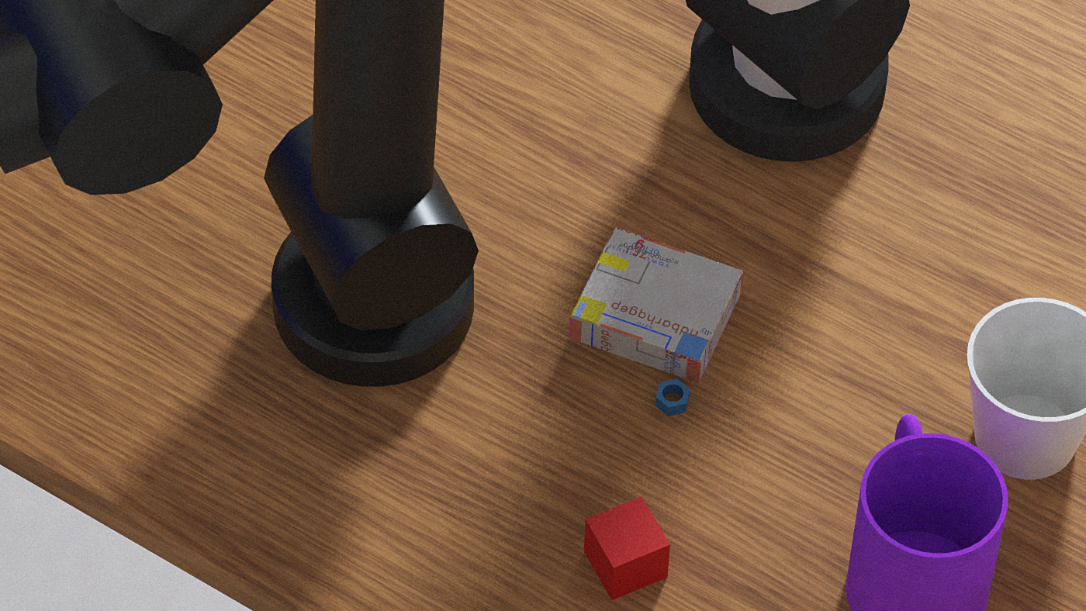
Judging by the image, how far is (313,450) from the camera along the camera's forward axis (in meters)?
2.409

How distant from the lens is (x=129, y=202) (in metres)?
2.515

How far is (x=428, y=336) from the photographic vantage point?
241.6 centimetres

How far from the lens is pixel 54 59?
207.2 cm

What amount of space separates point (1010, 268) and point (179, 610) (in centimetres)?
88.6

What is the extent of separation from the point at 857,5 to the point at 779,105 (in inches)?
4.28

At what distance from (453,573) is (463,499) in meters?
0.053

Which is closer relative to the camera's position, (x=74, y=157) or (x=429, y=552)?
(x=74, y=157)

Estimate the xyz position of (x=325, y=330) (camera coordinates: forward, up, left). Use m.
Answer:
(2.418, -0.016, 0.134)

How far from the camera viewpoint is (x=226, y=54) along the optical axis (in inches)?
101.82

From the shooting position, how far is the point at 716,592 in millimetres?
2355

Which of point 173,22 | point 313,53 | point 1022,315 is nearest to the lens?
point 173,22

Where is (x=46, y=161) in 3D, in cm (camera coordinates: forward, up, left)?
(253.3, 9.3, 32.0)

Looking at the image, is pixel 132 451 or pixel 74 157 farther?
pixel 132 451

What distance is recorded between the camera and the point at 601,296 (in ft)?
8.027

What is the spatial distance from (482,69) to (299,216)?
261mm

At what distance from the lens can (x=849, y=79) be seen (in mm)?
2507
